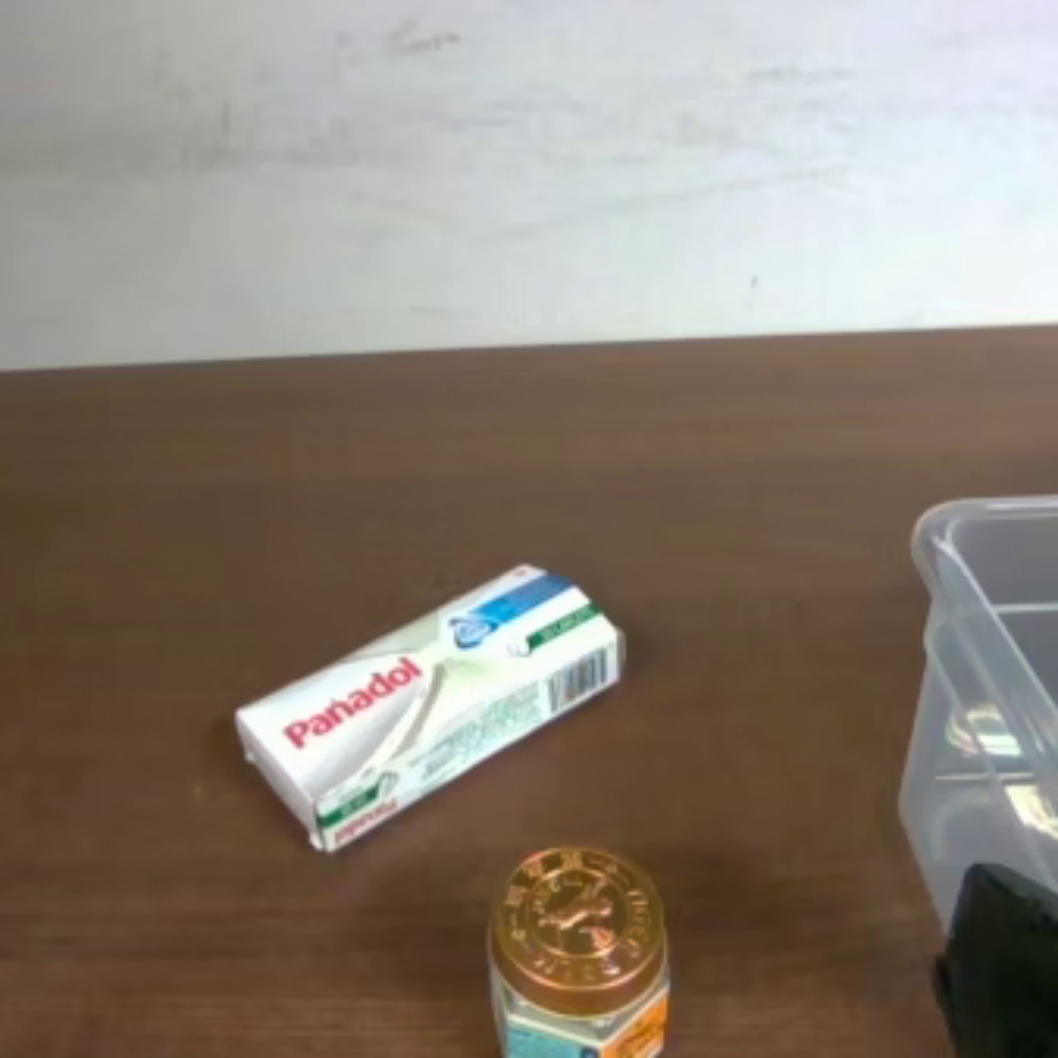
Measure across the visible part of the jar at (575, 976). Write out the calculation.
Real size ~ 3.8 cm
Endpoints: (493, 976), (668, 976)
Apparent size = 668 - 493 = 175 px
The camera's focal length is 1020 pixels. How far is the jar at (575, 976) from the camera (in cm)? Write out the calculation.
Depth = focal length * real size / apparent size = 1020 * 3.8 / 175 = 22.1 cm
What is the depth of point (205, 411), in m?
0.570
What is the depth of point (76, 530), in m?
0.472
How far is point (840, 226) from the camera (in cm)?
58.0
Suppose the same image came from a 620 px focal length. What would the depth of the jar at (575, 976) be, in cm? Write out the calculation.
Depth = focal length * real size / apparent size = 620 * 3.8 / 175 = 13.5 cm
